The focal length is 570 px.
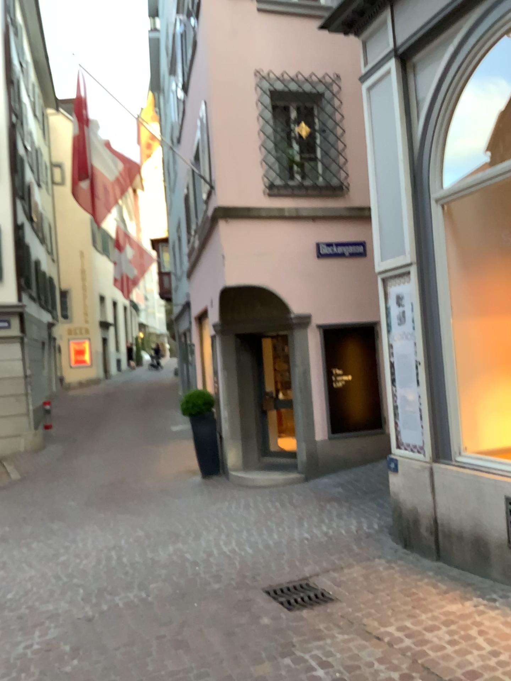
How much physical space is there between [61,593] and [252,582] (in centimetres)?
156

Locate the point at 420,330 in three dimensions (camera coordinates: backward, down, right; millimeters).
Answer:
(-4621, -26, 1345)

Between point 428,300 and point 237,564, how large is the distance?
2.71 metres

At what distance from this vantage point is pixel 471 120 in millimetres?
4469

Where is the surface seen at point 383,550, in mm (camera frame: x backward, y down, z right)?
(-4855, 1851, 1097)

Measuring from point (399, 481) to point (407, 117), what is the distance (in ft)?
10.1

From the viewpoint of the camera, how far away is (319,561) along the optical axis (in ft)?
15.6

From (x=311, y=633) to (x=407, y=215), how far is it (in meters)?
3.26

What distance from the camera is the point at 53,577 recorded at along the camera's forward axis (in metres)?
4.94

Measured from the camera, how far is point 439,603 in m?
3.71

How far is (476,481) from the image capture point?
408 centimetres

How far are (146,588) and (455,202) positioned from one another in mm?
3932

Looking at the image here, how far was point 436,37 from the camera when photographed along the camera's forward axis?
4371 millimetres

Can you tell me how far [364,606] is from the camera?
12.5 ft

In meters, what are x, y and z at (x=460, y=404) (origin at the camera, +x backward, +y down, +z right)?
(-4.51, 0.56, 1.63)

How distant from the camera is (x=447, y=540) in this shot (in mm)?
4355

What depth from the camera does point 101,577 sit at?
4.81 meters
